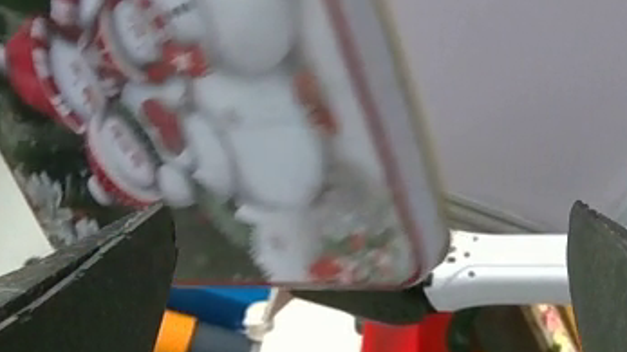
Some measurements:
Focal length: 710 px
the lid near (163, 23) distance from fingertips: 8.8 centimetres.
